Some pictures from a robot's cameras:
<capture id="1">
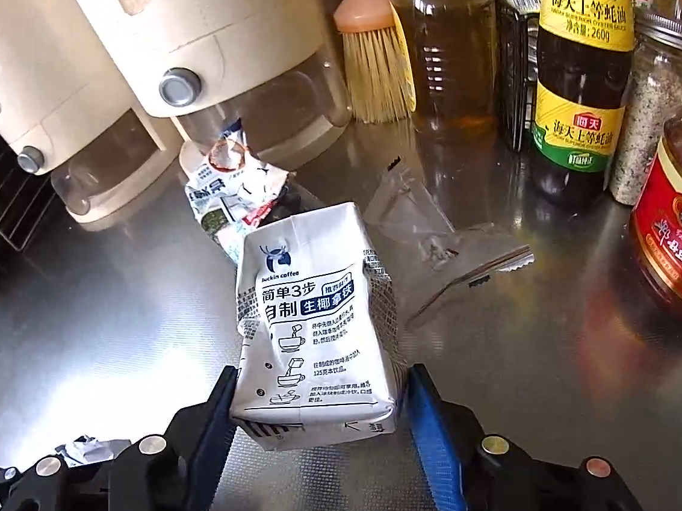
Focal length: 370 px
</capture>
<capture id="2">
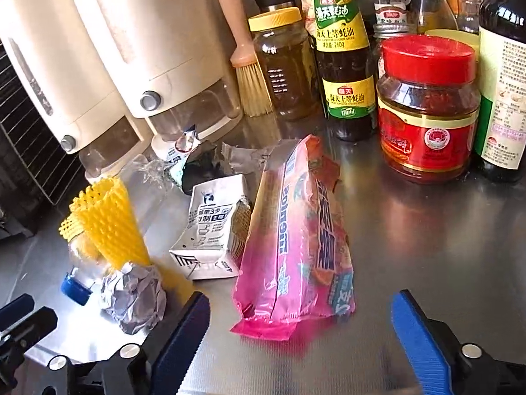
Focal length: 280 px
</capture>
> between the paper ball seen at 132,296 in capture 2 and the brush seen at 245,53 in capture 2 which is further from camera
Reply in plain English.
Between the brush seen at 245,53 in capture 2 and the paper ball seen at 132,296 in capture 2, the one that lies farther from the camera is the brush.
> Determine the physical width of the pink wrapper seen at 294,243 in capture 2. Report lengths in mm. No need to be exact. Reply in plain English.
The estimated width of the pink wrapper seen at 294,243 in capture 2 is 74 mm.
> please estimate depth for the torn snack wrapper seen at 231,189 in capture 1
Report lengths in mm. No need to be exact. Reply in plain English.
The camera's distance to the torn snack wrapper seen at 231,189 in capture 1 comes out to 215 mm.
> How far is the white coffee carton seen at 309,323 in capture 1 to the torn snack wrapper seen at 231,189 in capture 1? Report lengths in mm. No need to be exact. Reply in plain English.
A straight line from the white coffee carton seen at 309,323 in capture 1 to the torn snack wrapper seen at 231,189 in capture 1 would be 129 mm long.
